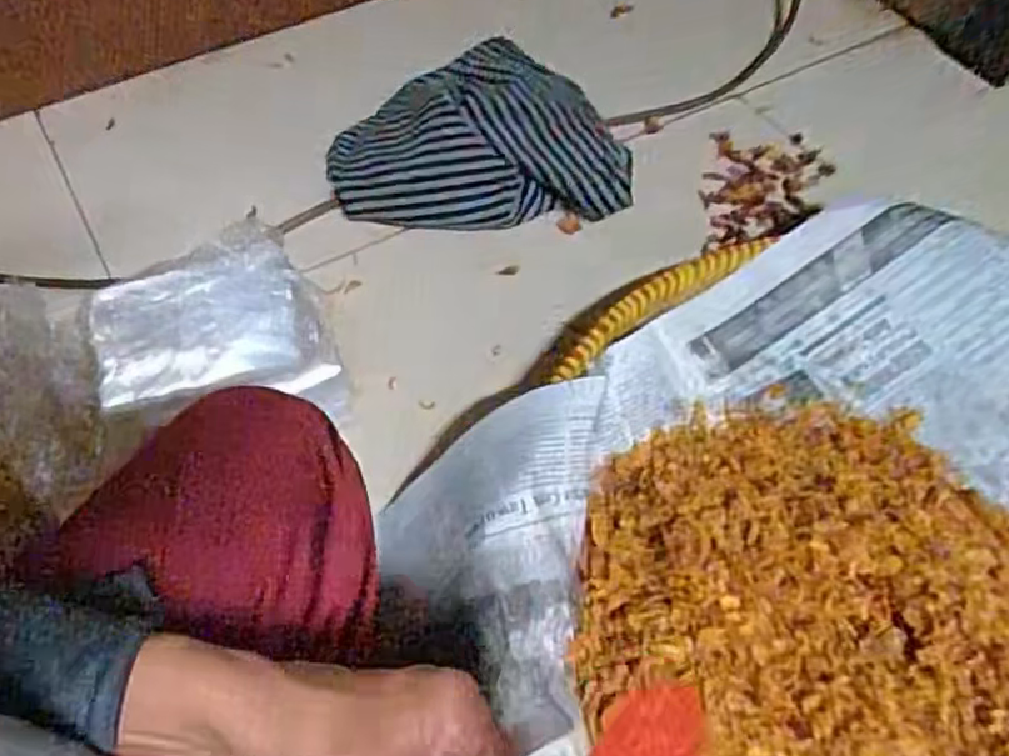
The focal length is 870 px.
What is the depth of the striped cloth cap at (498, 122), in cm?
73.6
